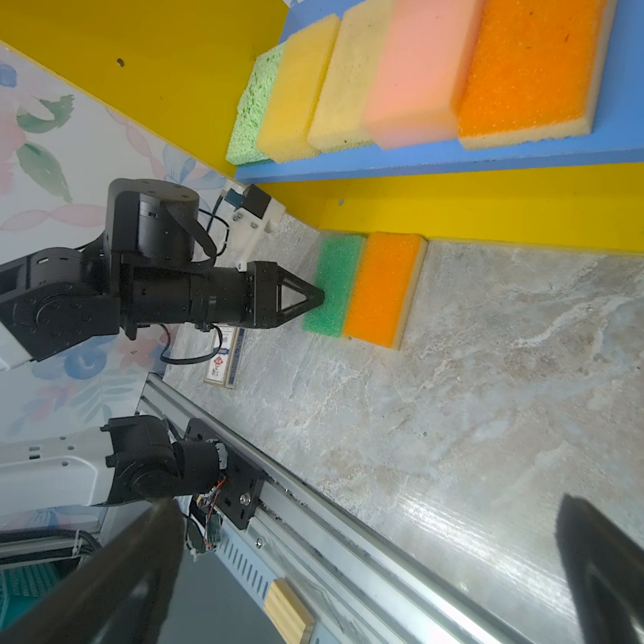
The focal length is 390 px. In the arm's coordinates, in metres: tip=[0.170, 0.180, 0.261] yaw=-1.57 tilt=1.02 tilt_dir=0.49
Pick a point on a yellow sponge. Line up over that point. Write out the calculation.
Yellow sponge: pixel (339, 132)
Where the gripper would land: (576, 481)
Gap right in the picture ≈ -0.090 m
Gap up in the picture ≈ 0.232 m
Picture right, in the arm's axes = (cos(yaw), sin(yaw)) = (cos(-1.57), sin(-1.57)) = (0.001, -1.000)
Picture up, in the arm's axes = (-sin(yaw), cos(yaw)) = (1.000, 0.001)
Move = gap right × picture right + gap up × picture up = -0.090 × (0.001, -1.000) + 0.232 × (1.000, 0.001) = (0.232, 0.090) m
Target = tip + move = (0.170, 0.180) + (0.232, 0.090) = (0.402, 0.270) m
Distance to move = √(0.232² + 0.090²) = 0.249 m
Lined up before moving (within 0.02 m)? 0.249 ≥ 0.02, so no
